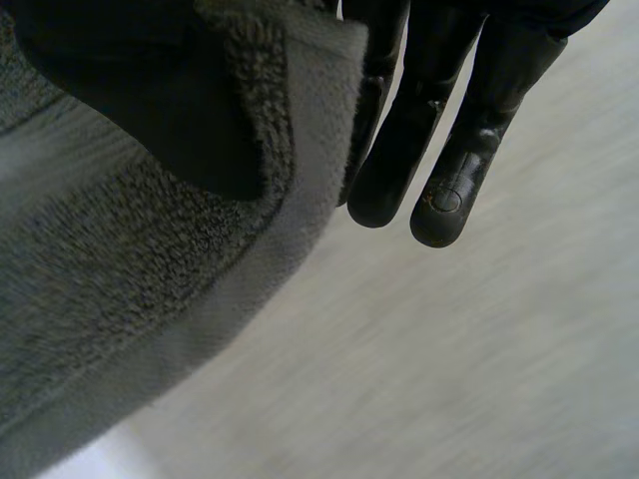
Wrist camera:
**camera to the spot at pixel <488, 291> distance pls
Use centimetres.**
around 57.0 centimetres

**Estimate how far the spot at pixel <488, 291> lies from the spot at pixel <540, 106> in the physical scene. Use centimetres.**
around 30.4 centimetres

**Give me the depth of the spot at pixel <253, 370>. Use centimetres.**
around 55.2 centimetres

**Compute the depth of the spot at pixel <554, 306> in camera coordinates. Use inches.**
around 22.4 inches

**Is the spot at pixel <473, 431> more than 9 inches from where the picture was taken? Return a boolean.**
true

